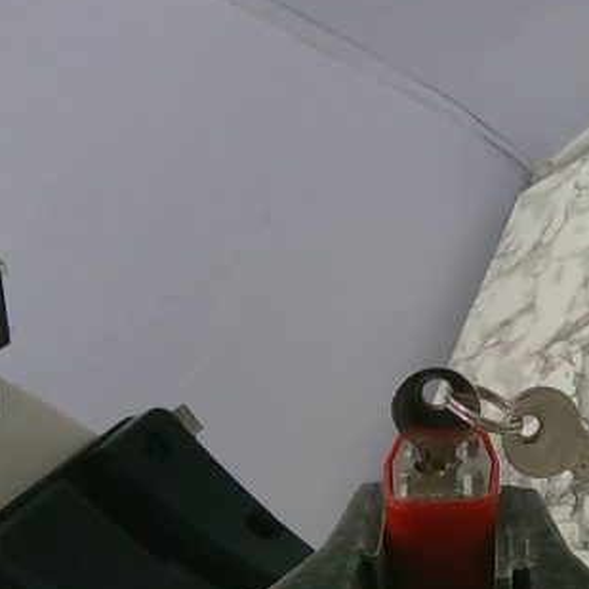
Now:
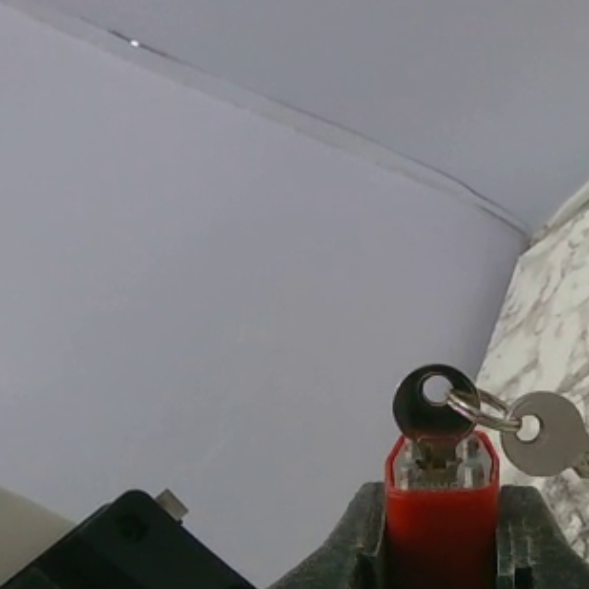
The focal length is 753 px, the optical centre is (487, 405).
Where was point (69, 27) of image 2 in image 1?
out of view
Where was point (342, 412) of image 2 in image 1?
[327, 340]
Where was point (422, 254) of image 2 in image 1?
[420, 182]
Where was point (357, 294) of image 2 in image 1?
[350, 219]
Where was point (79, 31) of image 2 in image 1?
out of view
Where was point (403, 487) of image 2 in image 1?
moved
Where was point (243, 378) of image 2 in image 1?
[227, 298]
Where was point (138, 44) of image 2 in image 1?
out of view
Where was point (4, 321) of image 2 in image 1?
out of view
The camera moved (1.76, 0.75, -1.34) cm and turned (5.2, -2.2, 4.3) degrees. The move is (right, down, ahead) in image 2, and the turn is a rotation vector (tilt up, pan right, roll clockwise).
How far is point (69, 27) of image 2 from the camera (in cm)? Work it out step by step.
In image 1: out of view, so can't triangulate
Estimated depth ≈ 75.6 cm
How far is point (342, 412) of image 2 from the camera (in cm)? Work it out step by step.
In image 1: (327, 340)
Lens distortion: small
Corrected for the turn = (327, 340) rotated by (-5.2, 2.2, -4.3) degrees = (356, 420)
Shift in x = 356 - 342 = 14 px
Pixels from centre = 356 - 487 = -131 px
Depth = (focal length · move right - pixels from centre · move ahead) / shift = (753 · 1.76 - (-131) · (-1.34)) / 14 = (1325.28 - 175.54) / 14 = 1149.74 / 14 = 82.1 cm
